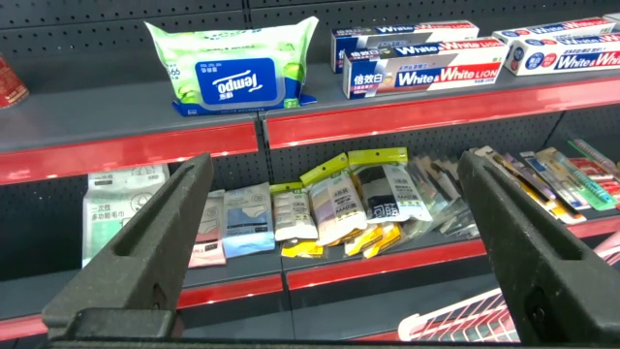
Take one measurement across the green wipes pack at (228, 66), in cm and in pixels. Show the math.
Actual size: about 17.1 cm
Edges: (167, 69), (305, 64)
Apparent size = sqrt((305 - 167)^2 + (69 - 64)^2) = 138 px
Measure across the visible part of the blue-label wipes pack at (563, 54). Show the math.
Actual size: about 5.1 cm
Edges: (562, 38), (564, 71)
Apparent size = sqrt((564 - 562)^2 + (71 - 38)^2) = 33 px
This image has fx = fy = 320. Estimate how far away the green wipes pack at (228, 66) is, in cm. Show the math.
Depth = focal length * actual size / apparent size = 320 * 17.1 / 138 = 39.7 cm
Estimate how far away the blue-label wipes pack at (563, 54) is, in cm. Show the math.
Depth = focal length * actual size / apparent size = 320 * 5.1 / 33 = 49.5 cm
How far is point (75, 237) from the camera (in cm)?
80.8
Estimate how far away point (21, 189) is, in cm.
78.9
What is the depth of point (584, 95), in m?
0.489
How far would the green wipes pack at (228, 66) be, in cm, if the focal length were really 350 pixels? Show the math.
Depth = focal length * actual size / apparent size = 350 * 17.1 / 138 = 43.4 cm
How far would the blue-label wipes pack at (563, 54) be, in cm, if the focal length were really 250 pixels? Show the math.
Depth = focal length * actual size / apparent size = 250 * 5.1 / 33 = 38.6 cm
